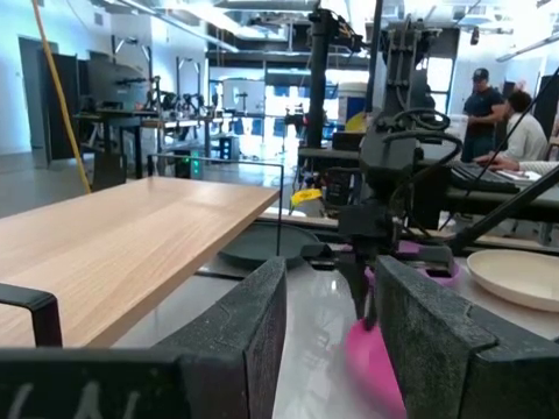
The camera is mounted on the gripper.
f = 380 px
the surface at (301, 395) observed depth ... 352 mm
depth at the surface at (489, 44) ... 4313 mm
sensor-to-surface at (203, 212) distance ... 409 mm
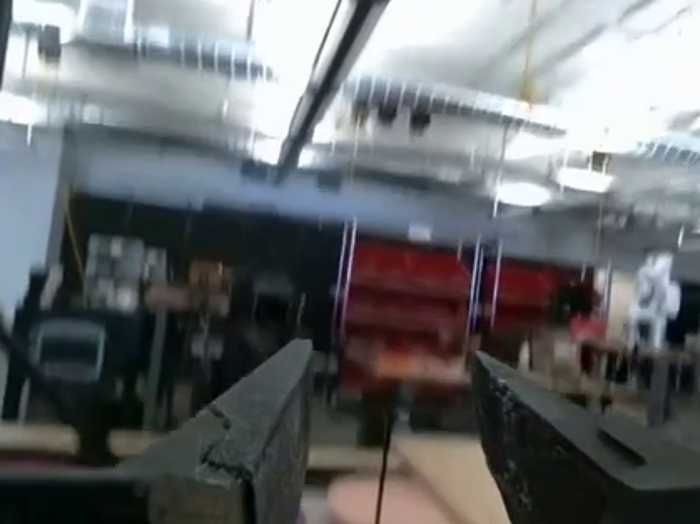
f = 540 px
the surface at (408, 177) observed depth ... 4676 mm
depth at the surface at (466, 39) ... 3511 mm
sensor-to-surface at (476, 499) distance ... 398 mm
